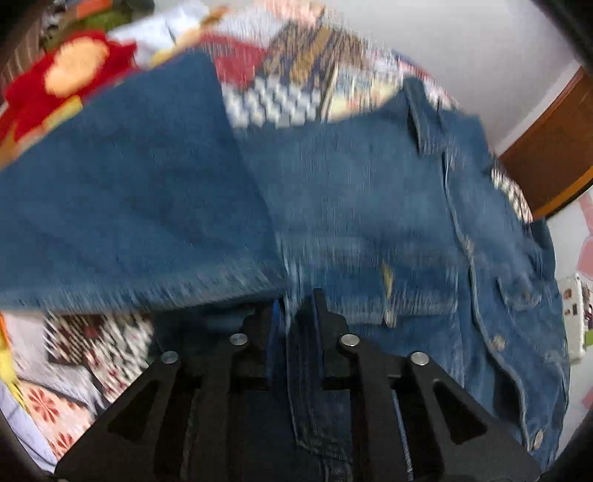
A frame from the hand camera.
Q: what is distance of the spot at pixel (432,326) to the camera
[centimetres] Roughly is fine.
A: 12 cm from the camera.
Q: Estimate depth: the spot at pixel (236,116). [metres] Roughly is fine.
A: I'd say 0.20 m.
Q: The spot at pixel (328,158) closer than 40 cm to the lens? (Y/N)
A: Y.
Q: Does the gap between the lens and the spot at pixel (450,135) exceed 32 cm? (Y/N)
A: N.
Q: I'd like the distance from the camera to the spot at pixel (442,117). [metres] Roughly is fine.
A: I'd say 0.21 m.
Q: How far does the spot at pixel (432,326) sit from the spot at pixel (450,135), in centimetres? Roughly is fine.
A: 23 cm or so.
